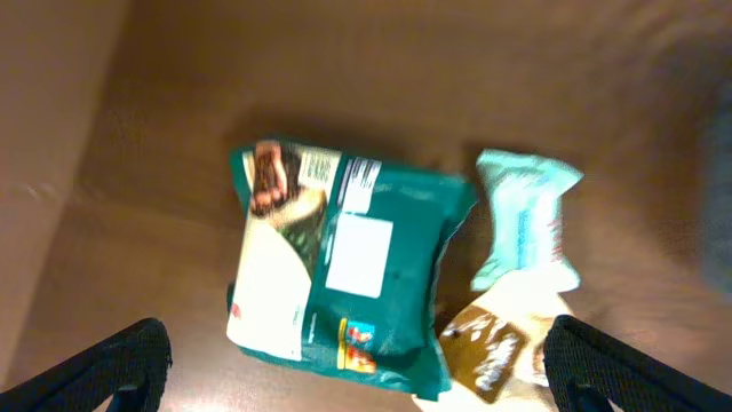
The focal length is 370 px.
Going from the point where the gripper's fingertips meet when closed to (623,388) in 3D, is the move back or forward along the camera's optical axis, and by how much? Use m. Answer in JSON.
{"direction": "back", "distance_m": 0.025}

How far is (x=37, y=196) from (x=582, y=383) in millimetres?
590

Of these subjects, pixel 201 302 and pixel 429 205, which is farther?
pixel 201 302

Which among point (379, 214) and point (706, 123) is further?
point (706, 123)

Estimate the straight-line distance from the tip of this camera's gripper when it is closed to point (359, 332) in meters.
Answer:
0.207

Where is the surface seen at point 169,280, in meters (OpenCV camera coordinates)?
(-0.217, 0.081, 0.404)

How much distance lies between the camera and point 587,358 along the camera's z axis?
0.263 ft

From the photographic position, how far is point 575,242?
1.128 ft

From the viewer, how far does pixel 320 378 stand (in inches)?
14.21

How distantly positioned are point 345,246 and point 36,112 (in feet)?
1.547

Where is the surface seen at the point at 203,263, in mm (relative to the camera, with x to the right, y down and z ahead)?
(-178, 62, 401)

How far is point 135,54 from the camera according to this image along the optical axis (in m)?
0.465

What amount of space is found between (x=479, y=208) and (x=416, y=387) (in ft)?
0.570

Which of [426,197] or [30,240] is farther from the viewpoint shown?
[30,240]

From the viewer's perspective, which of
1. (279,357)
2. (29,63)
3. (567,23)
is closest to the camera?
(279,357)

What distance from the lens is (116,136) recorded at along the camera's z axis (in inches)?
17.67

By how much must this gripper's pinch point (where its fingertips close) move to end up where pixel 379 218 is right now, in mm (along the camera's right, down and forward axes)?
(10, -25, 211)

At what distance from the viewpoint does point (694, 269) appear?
12.74 inches

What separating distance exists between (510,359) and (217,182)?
343 mm

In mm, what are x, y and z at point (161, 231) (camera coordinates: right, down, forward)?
(-232, 28, 416)

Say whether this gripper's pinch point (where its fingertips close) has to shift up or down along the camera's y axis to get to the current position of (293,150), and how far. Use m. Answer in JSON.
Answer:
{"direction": "up", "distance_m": 0.082}

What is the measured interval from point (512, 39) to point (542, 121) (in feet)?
0.314

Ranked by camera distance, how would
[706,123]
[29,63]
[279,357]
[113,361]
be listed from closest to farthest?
[113,361], [279,357], [706,123], [29,63]

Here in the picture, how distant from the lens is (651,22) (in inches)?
14.42

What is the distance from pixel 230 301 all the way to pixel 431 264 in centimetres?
17.4

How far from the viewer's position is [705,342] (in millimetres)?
314

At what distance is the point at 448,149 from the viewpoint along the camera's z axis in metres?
0.378
